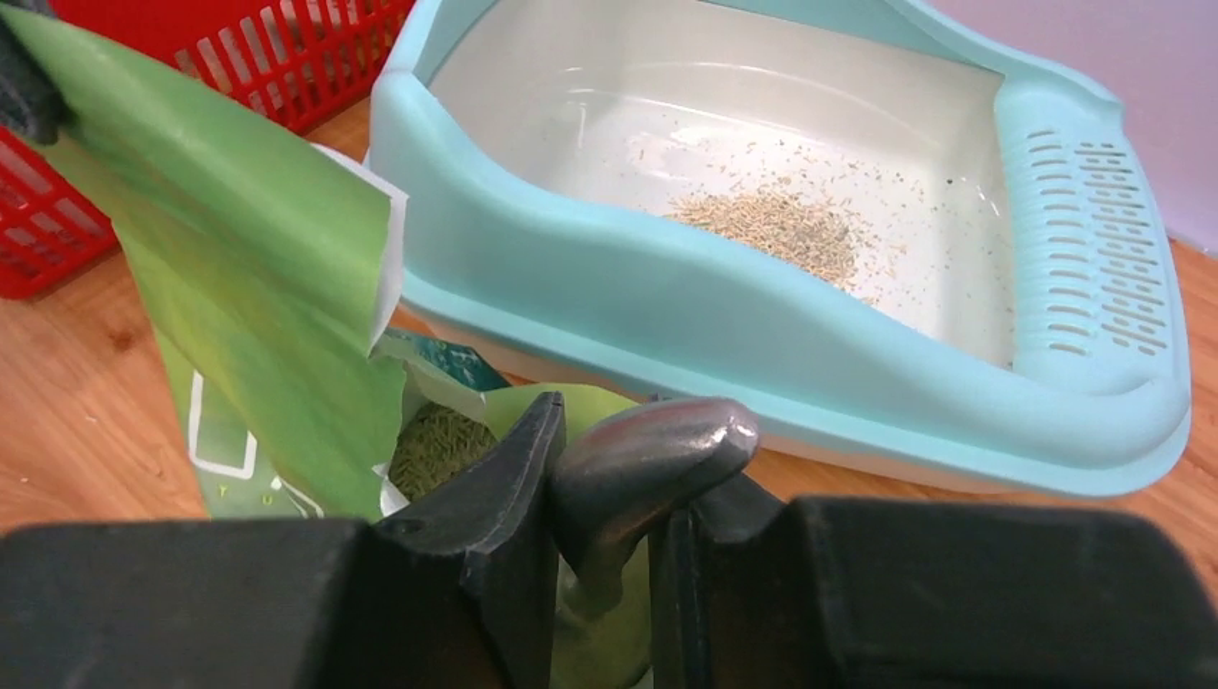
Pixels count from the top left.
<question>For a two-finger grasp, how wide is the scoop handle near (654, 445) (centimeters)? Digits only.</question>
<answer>1.5</answer>
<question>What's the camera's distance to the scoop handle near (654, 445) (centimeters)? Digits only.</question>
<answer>7.9</answer>
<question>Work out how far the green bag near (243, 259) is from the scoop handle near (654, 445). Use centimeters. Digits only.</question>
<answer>7.9</answer>
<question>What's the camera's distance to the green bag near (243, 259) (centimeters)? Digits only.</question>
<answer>10.6</answer>
